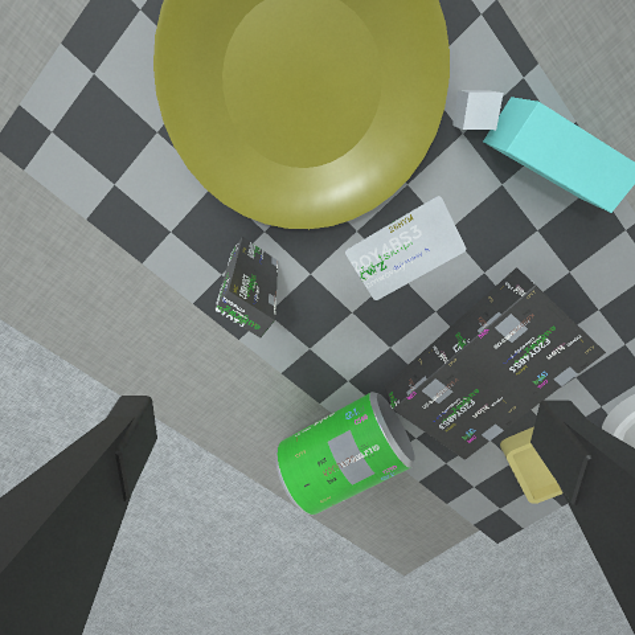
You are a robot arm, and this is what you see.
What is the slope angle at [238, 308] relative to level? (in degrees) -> 1
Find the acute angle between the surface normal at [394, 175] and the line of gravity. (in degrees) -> 24
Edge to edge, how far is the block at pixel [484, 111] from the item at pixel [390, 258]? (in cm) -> 5.1
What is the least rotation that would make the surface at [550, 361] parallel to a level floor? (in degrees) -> 0
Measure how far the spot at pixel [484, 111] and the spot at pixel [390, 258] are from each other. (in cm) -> 12.5
